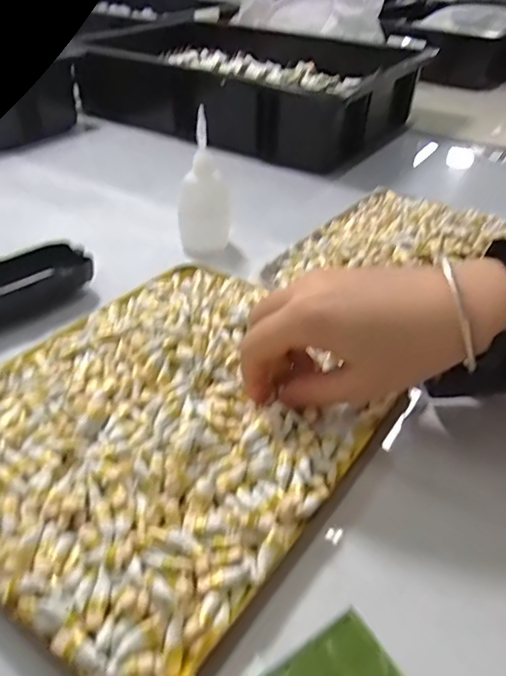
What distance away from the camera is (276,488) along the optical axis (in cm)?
24.2

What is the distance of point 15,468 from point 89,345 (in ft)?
0.288

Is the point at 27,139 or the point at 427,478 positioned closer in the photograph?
the point at 427,478

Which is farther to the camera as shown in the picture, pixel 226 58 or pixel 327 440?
pixel 226 58

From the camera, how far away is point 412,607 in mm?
221

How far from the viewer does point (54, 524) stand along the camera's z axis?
22.8cm

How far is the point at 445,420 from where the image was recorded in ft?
0.993

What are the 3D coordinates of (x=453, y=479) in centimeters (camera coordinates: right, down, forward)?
(10.3, 7.3, 26.8)

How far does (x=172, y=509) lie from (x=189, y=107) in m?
0.524

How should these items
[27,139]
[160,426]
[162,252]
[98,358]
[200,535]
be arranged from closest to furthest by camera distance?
[200,535] < [160,426] < [98,358] < [162,252] < [27,139]

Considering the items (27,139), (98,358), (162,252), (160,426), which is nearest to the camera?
(160,426)

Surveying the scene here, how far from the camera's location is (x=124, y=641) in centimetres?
19.1

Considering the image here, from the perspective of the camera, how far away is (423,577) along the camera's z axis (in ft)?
0.757

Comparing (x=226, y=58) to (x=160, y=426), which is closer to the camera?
(x=160, y=426)

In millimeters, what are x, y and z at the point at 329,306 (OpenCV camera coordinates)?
(36, -15, 243)

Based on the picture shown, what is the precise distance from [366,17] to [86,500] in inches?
29.58

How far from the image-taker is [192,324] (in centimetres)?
33.3

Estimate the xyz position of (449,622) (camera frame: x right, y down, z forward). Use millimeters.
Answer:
(82, 119, 217)

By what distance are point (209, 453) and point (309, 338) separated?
0.074m

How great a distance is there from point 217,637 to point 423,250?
30.9 cm

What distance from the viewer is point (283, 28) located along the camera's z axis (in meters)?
0.807

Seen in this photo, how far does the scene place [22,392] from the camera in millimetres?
286

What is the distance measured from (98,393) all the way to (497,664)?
21.7cm
